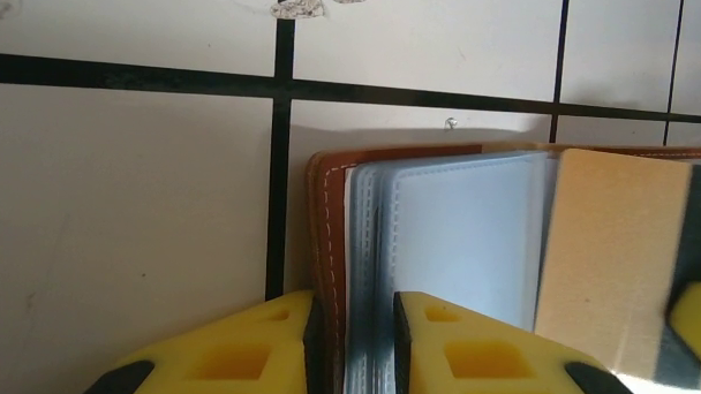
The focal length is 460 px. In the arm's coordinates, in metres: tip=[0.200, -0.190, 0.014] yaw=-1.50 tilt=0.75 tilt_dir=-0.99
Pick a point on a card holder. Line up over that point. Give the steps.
Card holder: at (446, 248)
Spot straight below the gripper: (358, 312)
Error right in the picture ~ 0.024 m
Error up in the picture ~ 0.009 m
Picture right, in the arm's axes = (cos(yaw), sin(yaw)) = (cos(-1.50), sin(-1.50)) = (0.071, -0.997)
Picture up, in the arm's axes = (-sin(yaw), cos(yaw)) = (0.997, 0.071)
Move = error right * picture right + error up * picture up = 0.024 * (0.071, -0.997) + 0.009 * (0.997, 0.071) = (0.011, -0.023) m
Goal = tip + move = (0.200, -0.190) + (0.011, -0.023) = (0.211, -0.213) m
Length of the move = sqrt(0.011**2 + (-0.023)**2) = 0.025 m
Lined up before moving (within 0.02 m)? 0.025 >= 0.02, so no
